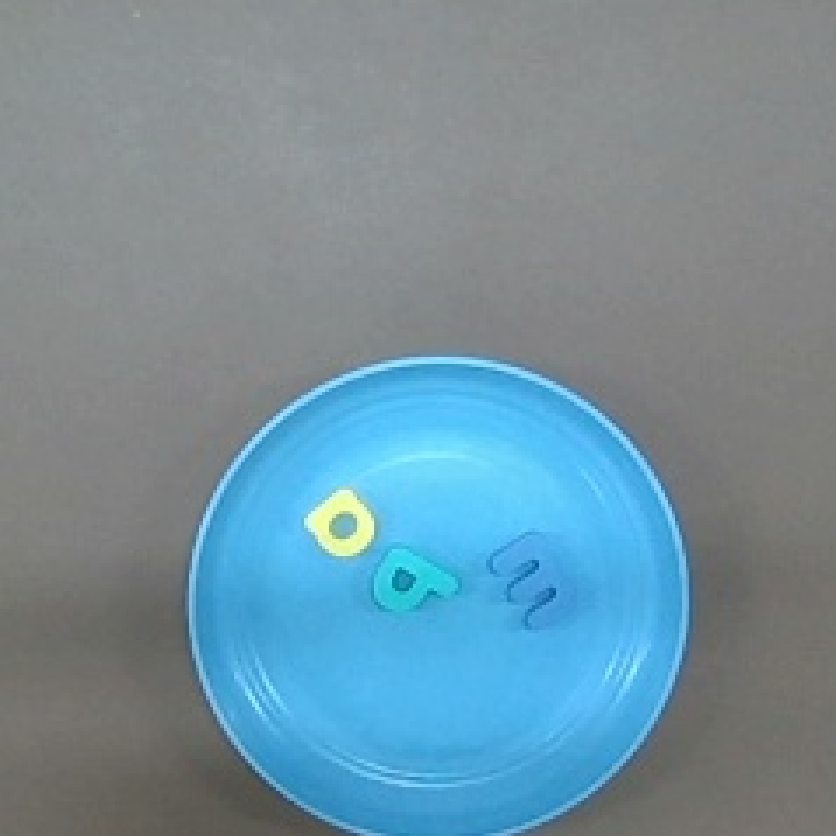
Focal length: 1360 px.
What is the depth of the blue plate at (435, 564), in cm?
53.9
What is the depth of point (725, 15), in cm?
52.6
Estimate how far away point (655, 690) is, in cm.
54.5
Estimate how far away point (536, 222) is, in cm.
53.7
